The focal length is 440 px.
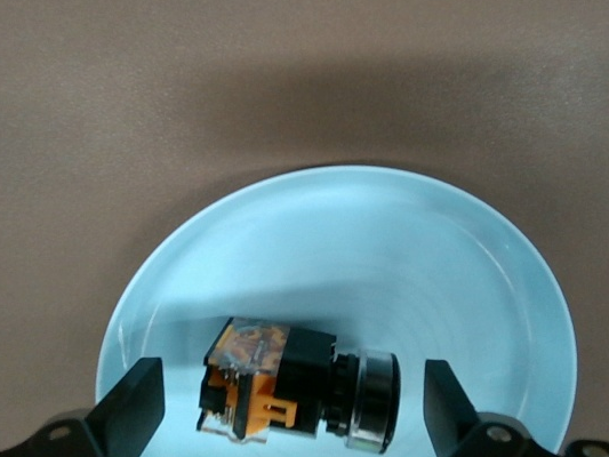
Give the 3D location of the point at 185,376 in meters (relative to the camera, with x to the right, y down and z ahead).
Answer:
(-0.047, 0.059, 0.180)

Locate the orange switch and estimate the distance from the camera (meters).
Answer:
(296,384), 0.149 meters

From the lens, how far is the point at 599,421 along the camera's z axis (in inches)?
7.95

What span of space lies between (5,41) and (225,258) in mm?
106

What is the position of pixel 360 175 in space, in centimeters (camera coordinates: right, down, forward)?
(2.0, -1.9, 15.4)

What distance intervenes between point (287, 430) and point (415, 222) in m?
0.086

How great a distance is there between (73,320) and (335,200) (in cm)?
11.4

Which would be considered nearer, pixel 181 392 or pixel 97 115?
pixel 97 115

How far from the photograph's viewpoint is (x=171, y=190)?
16.8 centimetres

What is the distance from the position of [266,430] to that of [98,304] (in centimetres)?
8.2

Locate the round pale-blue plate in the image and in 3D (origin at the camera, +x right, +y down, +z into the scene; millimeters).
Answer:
[489, 269], at (72, 16, 170)

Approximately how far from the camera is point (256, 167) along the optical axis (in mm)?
167

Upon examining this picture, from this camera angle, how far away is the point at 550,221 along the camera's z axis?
17.7cm

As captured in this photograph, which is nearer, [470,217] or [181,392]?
[470,217]

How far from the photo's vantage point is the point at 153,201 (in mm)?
169

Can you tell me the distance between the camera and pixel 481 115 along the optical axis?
0.544 ft

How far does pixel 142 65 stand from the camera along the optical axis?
0.514 ft

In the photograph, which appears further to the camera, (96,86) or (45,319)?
(45,319)

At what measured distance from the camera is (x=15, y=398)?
186 millimetres
